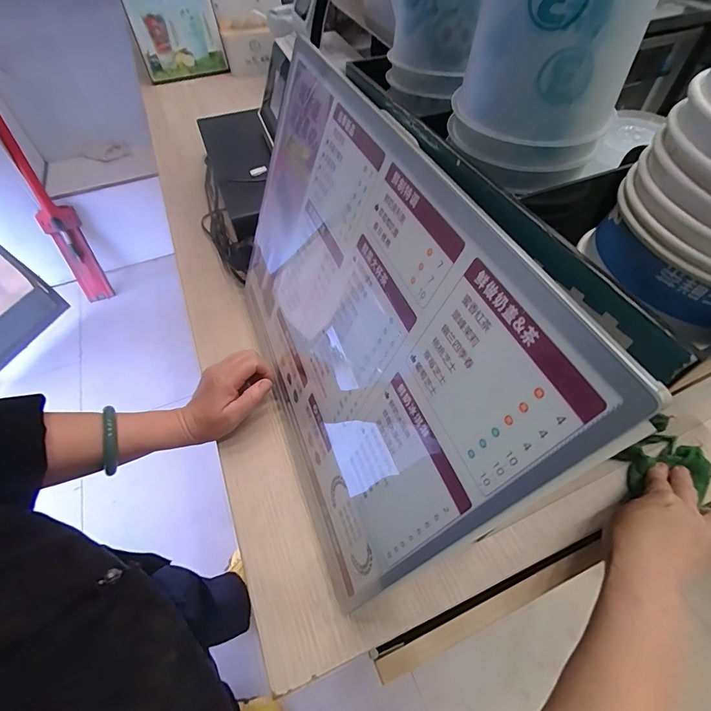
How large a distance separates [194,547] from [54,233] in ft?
4.29

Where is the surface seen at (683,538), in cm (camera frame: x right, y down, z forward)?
(26.6, 14.8, 31.1)

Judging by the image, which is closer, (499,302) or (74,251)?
(499,302)

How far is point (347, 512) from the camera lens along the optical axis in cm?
32.1

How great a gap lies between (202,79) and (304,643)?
1270 millimetres

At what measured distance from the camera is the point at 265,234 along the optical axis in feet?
1.56

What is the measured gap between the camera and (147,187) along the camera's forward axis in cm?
160.6

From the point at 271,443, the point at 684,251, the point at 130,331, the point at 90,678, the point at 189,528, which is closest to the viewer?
the point at 684,251

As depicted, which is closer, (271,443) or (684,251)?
(684,251)

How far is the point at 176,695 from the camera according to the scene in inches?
9.05

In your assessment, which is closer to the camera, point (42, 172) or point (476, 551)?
point (476, 551)

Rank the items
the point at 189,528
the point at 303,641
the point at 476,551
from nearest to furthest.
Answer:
the point at 303,641 → the point at 476,551 → the point at 189,528

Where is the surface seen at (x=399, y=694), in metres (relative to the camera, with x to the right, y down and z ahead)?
(0.103, 0.803, 0.907)

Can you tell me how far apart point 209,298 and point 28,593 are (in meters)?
0.46

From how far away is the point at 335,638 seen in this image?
331mm

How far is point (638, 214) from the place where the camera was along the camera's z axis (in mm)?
158

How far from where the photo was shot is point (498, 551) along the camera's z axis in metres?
0.37

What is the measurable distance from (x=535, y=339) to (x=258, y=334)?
0.40m

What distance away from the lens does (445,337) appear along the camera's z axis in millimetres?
213

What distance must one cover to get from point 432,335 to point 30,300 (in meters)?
1.75

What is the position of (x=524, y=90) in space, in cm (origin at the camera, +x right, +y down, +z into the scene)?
(8.0, -12.6, 18.2)

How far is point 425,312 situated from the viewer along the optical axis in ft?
0.74

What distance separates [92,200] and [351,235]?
177.1cm
